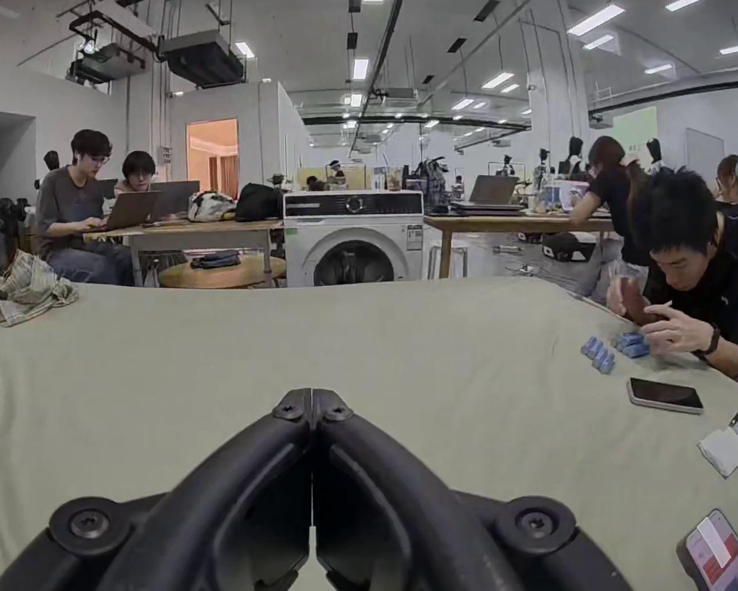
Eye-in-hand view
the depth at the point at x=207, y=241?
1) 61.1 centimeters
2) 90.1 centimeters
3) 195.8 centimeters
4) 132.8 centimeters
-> 4)
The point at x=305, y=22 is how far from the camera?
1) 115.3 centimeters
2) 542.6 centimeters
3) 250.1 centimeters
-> 2)
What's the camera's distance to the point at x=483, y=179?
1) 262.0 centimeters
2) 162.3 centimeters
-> 2)
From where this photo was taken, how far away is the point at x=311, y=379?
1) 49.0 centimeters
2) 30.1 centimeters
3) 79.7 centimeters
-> 1)
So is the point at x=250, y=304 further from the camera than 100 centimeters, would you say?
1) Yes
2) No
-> 2)
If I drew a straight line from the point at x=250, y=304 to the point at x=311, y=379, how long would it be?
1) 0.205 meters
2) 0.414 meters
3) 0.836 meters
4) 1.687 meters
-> 2)
